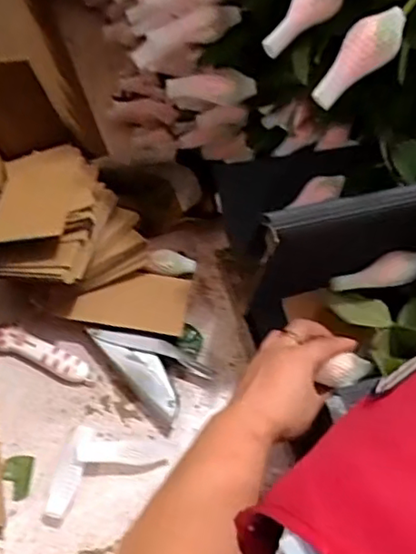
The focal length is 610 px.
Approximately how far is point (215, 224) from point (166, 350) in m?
0.18

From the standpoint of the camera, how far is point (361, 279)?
0.61 meters

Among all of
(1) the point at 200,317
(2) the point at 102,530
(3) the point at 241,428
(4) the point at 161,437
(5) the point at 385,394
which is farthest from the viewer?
(1) the point at 200,317

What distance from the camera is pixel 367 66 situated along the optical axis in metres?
0.47

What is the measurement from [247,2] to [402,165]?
231 mm

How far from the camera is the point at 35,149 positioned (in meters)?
0.69

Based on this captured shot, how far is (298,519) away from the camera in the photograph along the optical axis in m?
0.23

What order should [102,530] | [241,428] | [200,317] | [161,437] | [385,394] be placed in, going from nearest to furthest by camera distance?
[385,394] < [241,428] < [102,530] < [161,437] < [200,317]

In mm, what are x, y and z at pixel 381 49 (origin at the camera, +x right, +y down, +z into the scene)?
(128, -170, 469)

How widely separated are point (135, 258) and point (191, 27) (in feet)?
0.80

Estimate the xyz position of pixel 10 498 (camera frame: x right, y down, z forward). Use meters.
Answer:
(-0.187, 0.209, 0.562)

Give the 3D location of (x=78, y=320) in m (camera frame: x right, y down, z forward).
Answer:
(-0.136, 0.045, 0.632)

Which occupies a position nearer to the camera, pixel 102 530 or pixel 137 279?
pixel 102 530

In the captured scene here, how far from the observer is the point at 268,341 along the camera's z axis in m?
0.57

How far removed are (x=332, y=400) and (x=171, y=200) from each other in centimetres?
35.8

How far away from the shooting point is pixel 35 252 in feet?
1.93

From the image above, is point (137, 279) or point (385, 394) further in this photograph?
point (137, 279)

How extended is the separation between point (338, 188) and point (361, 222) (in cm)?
14.6

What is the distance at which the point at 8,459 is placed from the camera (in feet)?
1.90

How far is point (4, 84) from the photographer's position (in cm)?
60.2

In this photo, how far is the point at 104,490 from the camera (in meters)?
0.57

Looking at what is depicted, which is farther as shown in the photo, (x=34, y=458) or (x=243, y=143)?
(x=243, y=143)

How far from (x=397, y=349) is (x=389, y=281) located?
0.08 m
